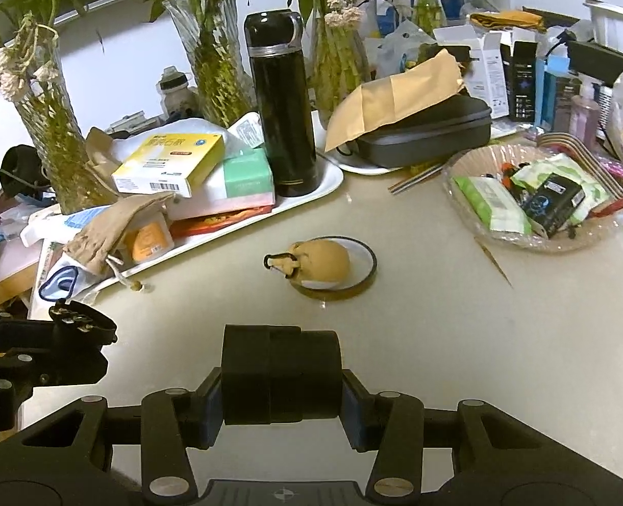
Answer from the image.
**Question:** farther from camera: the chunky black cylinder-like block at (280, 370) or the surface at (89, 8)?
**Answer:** The surface at (89, 8)

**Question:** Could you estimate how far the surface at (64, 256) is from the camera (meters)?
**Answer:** ~0.382 m

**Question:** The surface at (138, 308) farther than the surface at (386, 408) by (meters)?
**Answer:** ~0.283 m

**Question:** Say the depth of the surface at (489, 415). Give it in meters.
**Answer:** ~0.079 m

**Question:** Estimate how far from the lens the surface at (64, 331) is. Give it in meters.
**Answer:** ~0.154 m

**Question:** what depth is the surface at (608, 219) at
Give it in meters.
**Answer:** ~0.355 m

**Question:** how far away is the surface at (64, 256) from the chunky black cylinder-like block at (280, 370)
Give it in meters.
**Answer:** ~0.387 m

